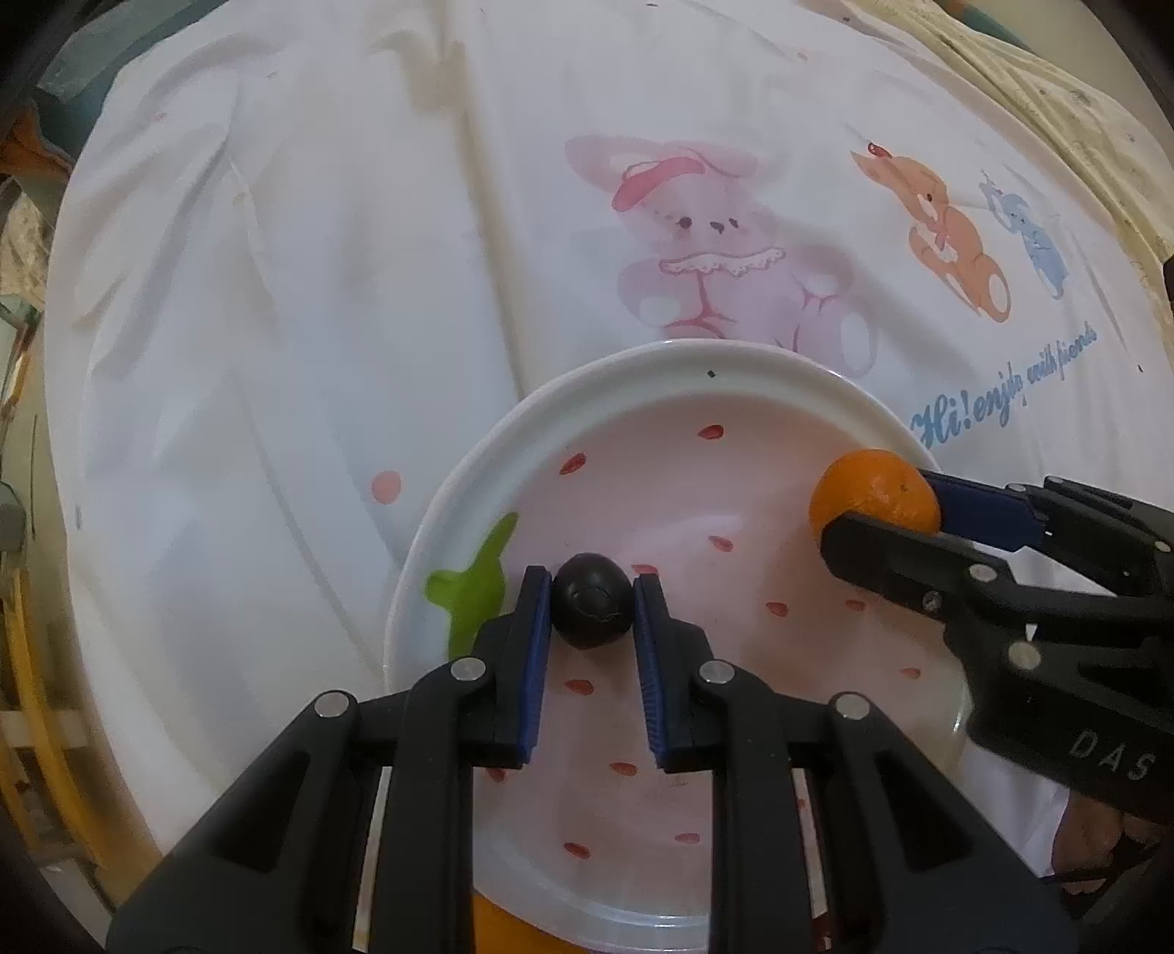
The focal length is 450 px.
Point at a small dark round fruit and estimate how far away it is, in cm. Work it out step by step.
Position in the image: (593, 591)
Edges: (592, 552), (592, 647)
Apparent size = 647 − 552 = 95 px
True size ≈ 2.6 cm
Depth = focal length × true size / apparent size = 450 × 2.6 / 95 = 12.3 cm
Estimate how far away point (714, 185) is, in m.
0.173
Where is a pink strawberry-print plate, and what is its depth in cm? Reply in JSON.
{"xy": [674, 459], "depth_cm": 14.1}
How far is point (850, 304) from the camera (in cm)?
16.2
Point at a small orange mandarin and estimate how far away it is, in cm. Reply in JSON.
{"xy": [870, 481], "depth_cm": 10.9}
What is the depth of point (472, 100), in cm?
14.9
